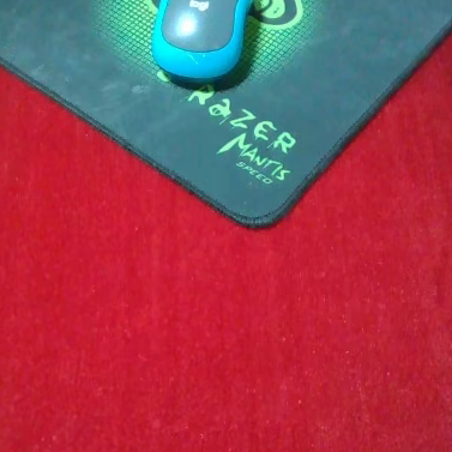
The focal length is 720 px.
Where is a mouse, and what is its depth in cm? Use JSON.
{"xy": [197, 46], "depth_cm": 42.5}
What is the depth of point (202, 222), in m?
0.400
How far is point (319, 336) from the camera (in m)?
0.366
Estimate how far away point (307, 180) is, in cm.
41.0
